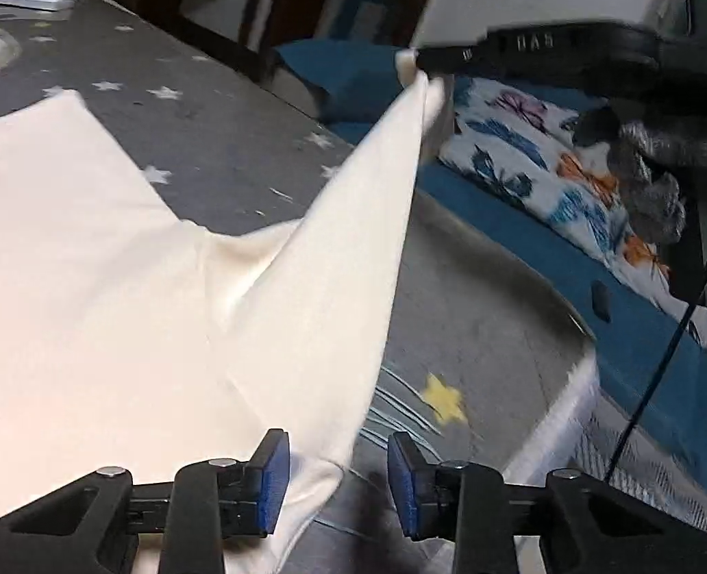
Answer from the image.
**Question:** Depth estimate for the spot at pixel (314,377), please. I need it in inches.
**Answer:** Maybe 7.0 in.

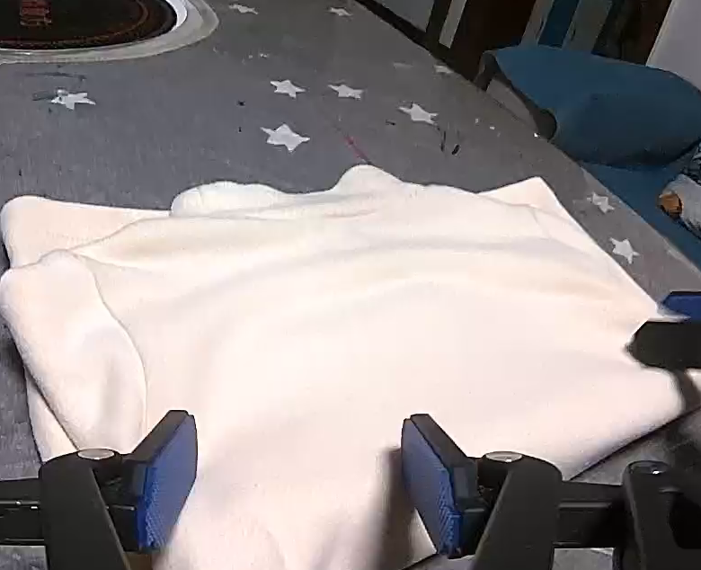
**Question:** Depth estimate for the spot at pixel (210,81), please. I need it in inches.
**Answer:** Maybe 15.3 in.

